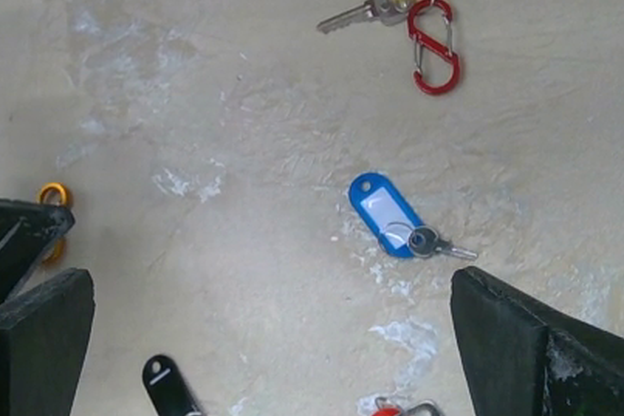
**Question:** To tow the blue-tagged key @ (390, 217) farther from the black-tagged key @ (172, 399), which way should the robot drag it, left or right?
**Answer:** Right

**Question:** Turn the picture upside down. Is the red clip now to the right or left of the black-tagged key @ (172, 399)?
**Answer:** Left

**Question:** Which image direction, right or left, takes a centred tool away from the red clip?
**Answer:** Left

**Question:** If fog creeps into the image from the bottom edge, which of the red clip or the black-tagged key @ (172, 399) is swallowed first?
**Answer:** The black-tagged key

